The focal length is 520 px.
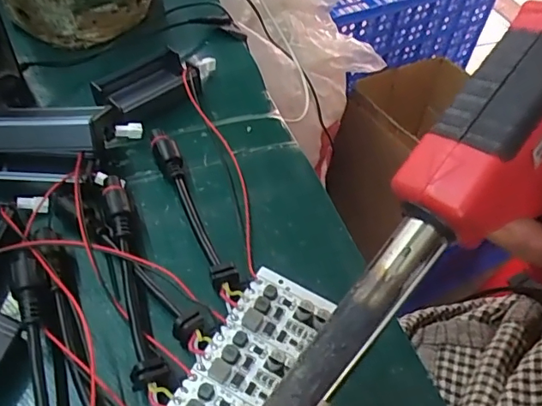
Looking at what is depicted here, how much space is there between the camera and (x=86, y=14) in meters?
0.30

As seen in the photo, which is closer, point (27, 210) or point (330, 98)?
point (27, 210)

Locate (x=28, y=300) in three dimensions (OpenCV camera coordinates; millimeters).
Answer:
(-89, 36, 186)

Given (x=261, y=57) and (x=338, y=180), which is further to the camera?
(x=338, y=180)

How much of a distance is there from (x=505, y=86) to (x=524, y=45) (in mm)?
16

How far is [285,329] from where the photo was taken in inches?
7.97

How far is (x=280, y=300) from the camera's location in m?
0.21

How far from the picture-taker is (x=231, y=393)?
0.18 m

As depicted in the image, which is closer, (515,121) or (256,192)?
(515,121)

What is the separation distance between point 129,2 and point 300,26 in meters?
0.42

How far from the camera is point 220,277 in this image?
0.21m

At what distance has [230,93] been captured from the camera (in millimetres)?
298

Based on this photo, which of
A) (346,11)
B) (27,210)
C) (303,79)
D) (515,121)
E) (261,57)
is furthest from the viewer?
(346,11)

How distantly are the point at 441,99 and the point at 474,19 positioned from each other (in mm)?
195

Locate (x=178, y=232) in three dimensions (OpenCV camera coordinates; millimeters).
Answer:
(-42, 14, 234)

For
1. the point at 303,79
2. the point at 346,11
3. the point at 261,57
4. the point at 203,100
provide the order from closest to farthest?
1. the point at 203,100
2. the point at 261,57
3. the point at 303,79
4. the point at 346,11

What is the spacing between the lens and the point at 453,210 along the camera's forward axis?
5.93 inches

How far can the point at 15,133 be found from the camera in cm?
23.0

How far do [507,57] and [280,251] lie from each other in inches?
4.64

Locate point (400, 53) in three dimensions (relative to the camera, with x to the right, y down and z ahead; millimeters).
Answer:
(277, -321, 1120)

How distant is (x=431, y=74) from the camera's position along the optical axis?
1117mm

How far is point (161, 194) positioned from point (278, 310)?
0.269 feet
